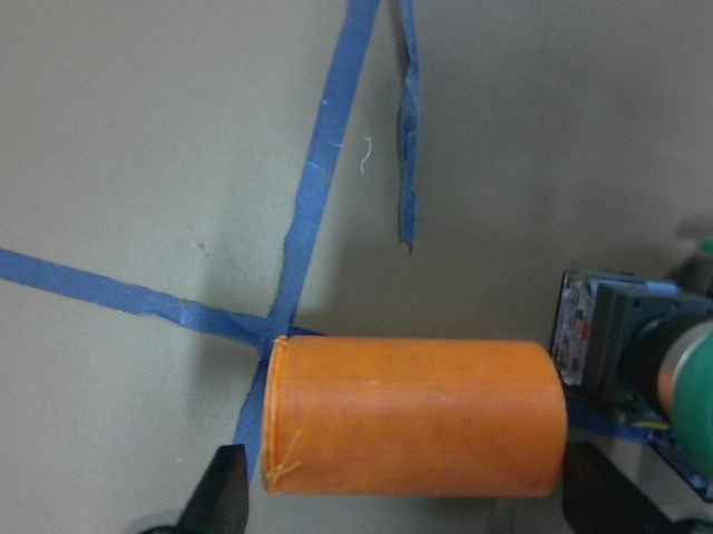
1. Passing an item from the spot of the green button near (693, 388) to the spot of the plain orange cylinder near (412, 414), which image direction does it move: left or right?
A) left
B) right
A
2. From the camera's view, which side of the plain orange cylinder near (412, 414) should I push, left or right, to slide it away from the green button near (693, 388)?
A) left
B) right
B
